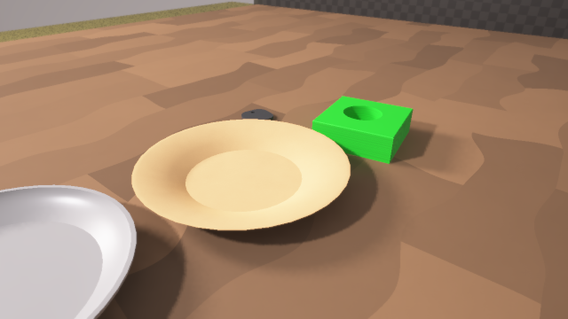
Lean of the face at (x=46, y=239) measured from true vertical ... 90 deg
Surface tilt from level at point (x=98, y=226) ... 29 deg
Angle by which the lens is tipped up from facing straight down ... 61 deg
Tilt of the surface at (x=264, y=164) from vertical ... 90 deg
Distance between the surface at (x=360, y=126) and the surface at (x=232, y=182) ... 4 inches
